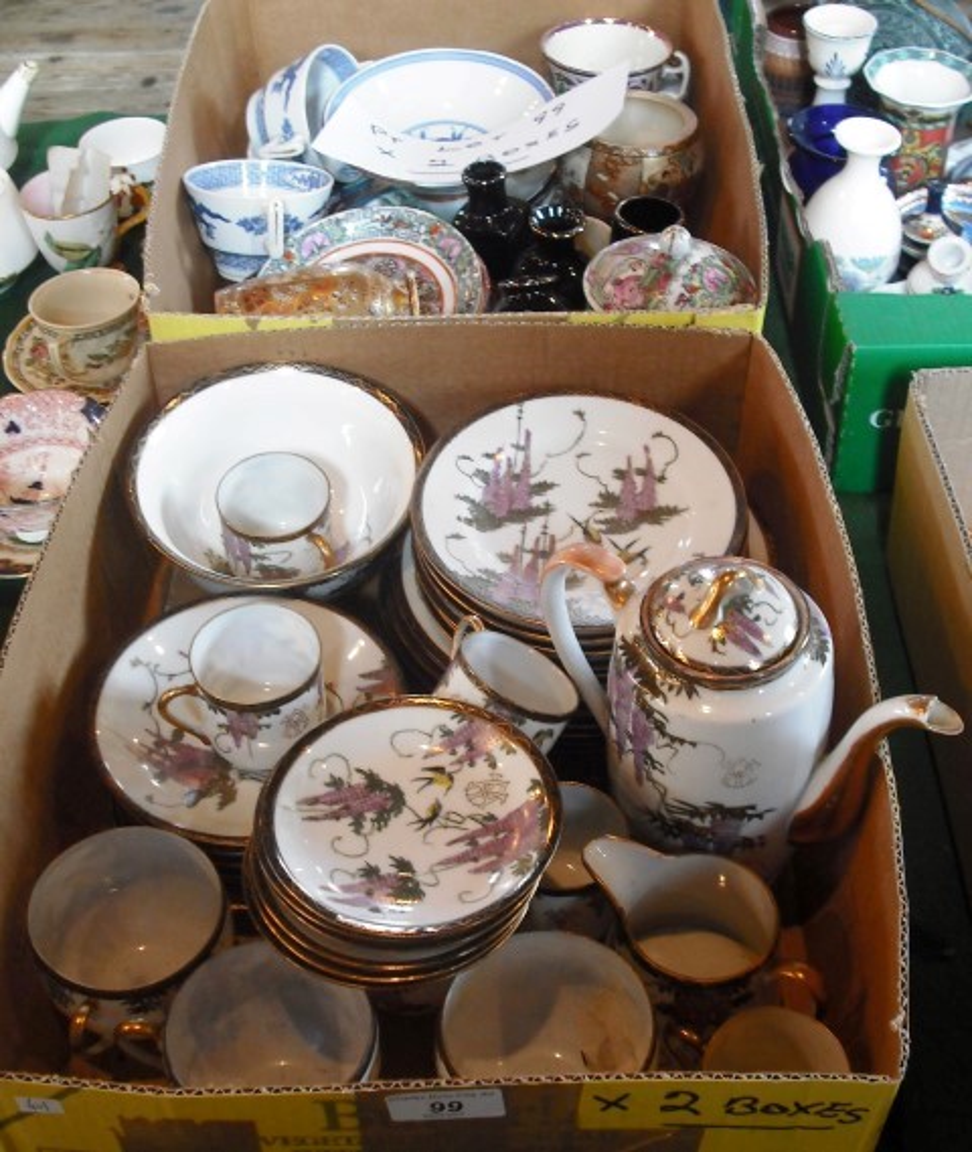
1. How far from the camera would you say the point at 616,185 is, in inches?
50.4 inches
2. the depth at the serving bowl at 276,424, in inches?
44.2 inches
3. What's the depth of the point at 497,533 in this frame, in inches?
41.7 inches
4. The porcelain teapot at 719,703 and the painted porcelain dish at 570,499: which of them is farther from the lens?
The painted porcelain dish
